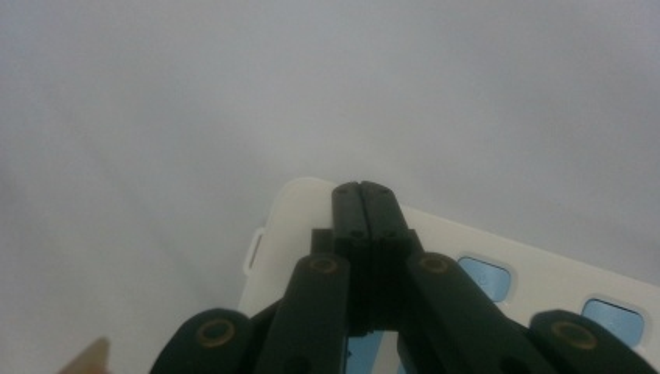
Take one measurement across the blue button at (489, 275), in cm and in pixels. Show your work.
Physical span: about 1.5 cm
Opposite edges: (473, 259), (506, 292)
Span in the image = sqrt((506 - 473)^2 + (292 - 259)^2) = 47 px
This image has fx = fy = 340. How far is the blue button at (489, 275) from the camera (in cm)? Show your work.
Depth = focal length * physical span / span in the image = 340 * 1.5 / 47 = 10.9 cm
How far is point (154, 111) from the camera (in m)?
0.155
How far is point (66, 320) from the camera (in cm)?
15.1
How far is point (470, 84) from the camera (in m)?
0.147
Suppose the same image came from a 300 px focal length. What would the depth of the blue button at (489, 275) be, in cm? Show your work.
Depth = focal length * physical span / span in the image = 300 * 1.5 / 47 = 9.6 cm
